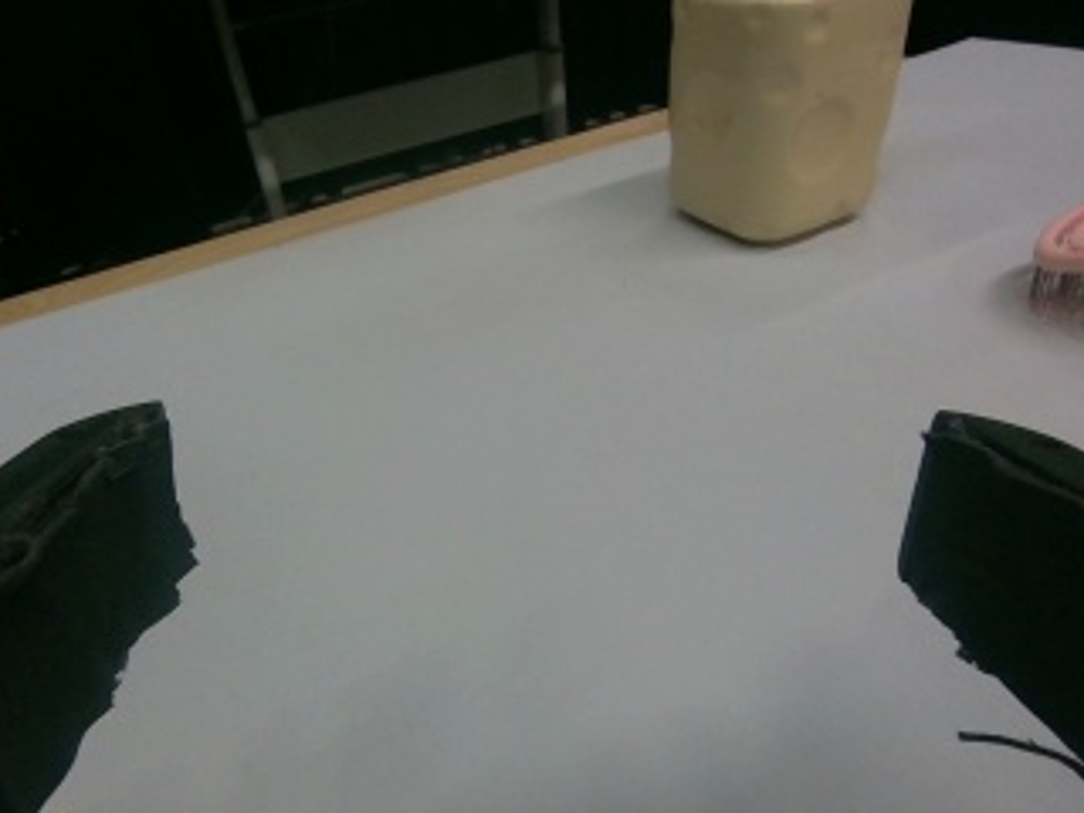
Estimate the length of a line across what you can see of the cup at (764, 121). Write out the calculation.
Physical size: about 9.9 cm
Edge pixels: (669, 121), (885, 121)
Size in pixels = 885 - 669 = 216 px
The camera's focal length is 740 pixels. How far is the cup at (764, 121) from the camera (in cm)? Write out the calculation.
Distance from the camera = focal length * physical size / size in pixels = 740 * 9.9 / 216 = 33.9 cm
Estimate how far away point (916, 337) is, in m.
0.288
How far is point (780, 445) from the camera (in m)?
0.249
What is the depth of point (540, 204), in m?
0.444
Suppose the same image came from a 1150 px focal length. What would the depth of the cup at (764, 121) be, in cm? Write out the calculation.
Distance from the camera = focal length * physical size / size in pixels = 1150 * 9.9 / 216 = 52.7 cm
